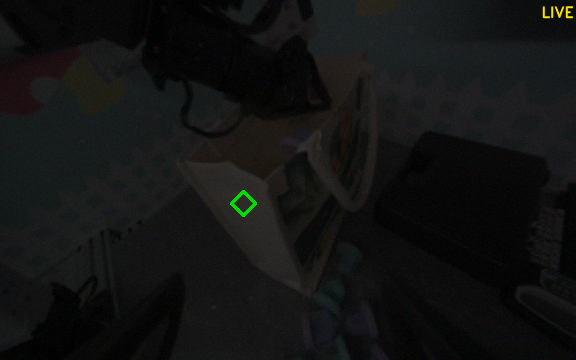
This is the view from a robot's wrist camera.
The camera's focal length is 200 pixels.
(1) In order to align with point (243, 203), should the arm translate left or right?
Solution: Left.
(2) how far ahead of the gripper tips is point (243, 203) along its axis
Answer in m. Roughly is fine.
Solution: 0.13m.
